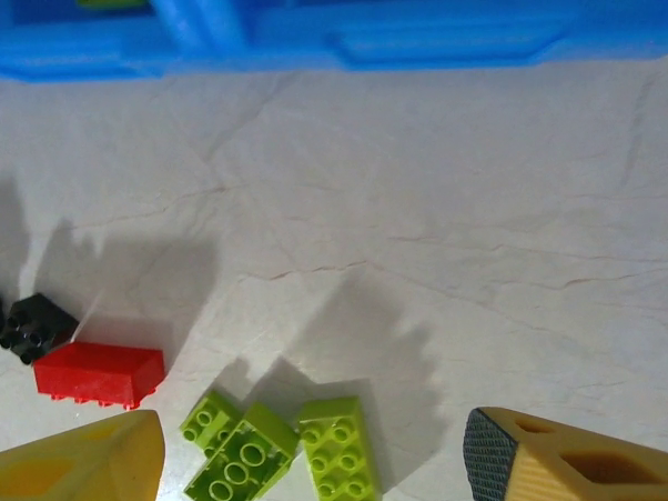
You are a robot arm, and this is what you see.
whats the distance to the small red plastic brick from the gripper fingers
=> About 7.1 inches.
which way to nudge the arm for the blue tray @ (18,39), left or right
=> Left, that's it.
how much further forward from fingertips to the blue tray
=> 5.0 inches forward.
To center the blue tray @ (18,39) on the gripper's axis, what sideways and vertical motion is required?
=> Move 4.7 inches left and 3.1 inches up.
